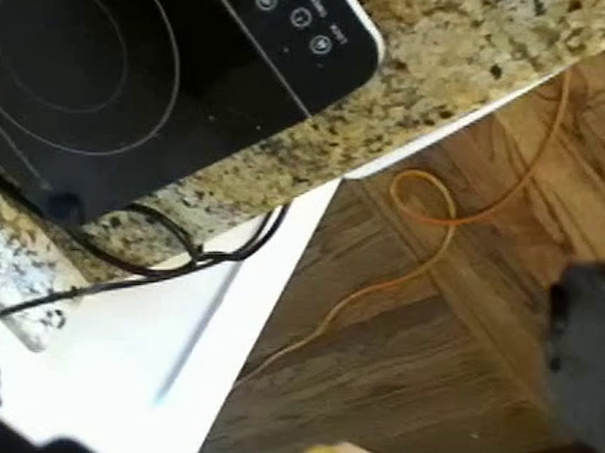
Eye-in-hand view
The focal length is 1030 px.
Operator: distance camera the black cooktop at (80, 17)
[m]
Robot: 0.77 m
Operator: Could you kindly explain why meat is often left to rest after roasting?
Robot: Resting lets the juices settle back through the meat, so less is lost when it is carved.
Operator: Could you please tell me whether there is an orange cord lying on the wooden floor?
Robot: Yes, an orange cord is lying on the wooden floor.
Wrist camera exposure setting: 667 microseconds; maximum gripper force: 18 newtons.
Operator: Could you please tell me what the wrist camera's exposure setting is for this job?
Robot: The wrist camera's exposure setting is 667 microseconds.
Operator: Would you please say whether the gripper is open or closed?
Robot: The gripper appears to be open, with dark, blurry parts of it set apart at the edges of the view.
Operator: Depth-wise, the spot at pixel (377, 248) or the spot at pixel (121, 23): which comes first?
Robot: The spot at pixel (121, 23)
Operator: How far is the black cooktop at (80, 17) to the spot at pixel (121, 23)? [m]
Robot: 0.03 m
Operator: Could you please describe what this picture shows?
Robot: The picture looks down on a black cooktop on a speckled stone counter, with dark cables trailing over a white surface and an orange cord on a wooden floor.
